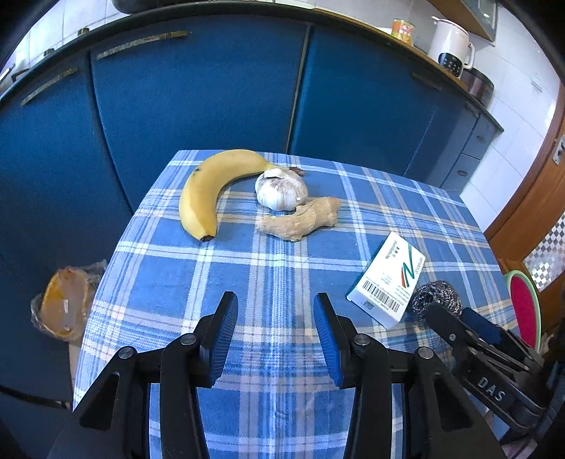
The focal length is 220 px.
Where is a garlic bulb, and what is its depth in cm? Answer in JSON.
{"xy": [281, 189], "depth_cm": 21.1}
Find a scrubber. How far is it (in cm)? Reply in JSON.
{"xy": [436, 299], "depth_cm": 14.3}
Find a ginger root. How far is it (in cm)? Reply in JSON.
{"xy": [300, 219], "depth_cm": 20.3}
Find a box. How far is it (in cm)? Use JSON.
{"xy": [386, 280], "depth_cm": 17.0}
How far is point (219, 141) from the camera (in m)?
0.385
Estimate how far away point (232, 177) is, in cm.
24.0
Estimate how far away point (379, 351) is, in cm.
6.8
